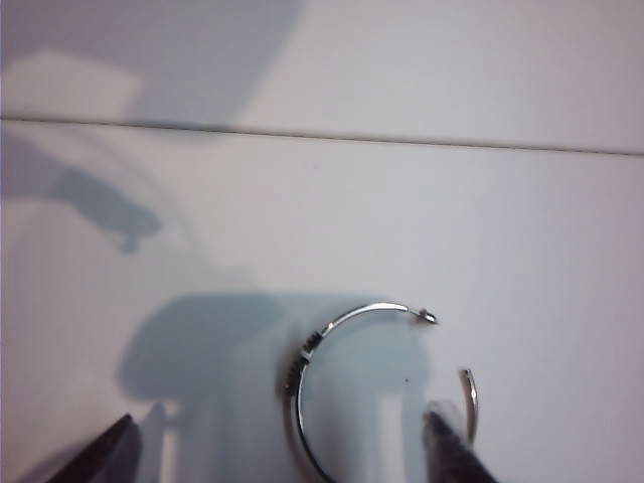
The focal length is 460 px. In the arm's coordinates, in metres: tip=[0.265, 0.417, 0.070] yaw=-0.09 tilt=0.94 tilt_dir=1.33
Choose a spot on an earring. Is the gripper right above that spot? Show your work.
Earring: pixel (347, 386)
Going straight down, the gripper lands at: (272, 418)
Gap right in the image ≈ 0.020 m
Gap up in the image ≈ 0.009 m
Image right, in the arm's axes = (cos(yaw), sin(yaw)) = (cos(-0.09), sin(-0.09)) = (0.996, -0.090)
Image up, in the arm's axes = (-sin(yaw), cos(yaw)) = (0.090, 0.996)
Move = gap right × image right + gap up × image up = 0.020 × (0.996, -0.090) + 0.009 × (0.090, 0.996) = (0.021, 0.007) m
New position = tip + move = (0.265, 0.417) + (0.021, 0.007) = (0.286, 0.424) m
Length of the move = √(0.021² + 0.007²) = 0.022 m
Lined up (within 0.02 m)? 0.022 ≥ 0.02, so no
